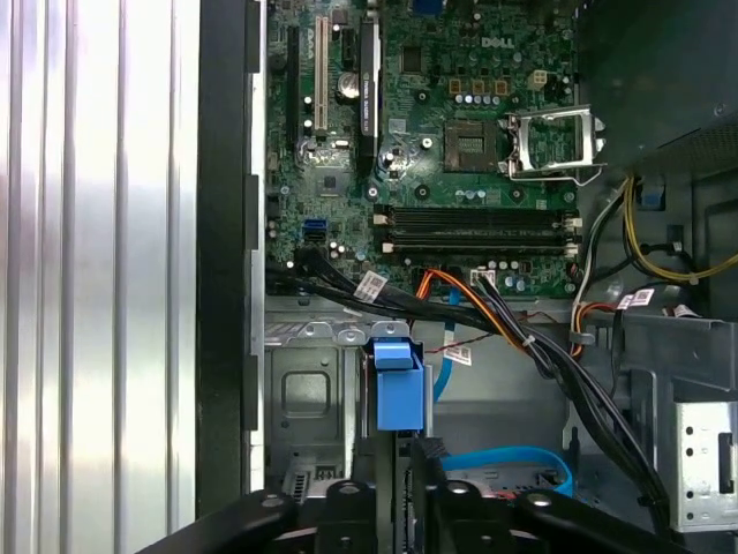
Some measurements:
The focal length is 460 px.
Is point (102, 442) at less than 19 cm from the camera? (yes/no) No
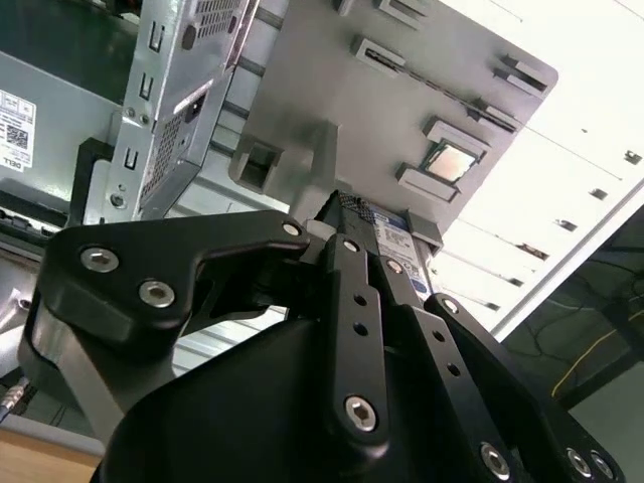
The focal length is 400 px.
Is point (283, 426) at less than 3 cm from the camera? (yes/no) No
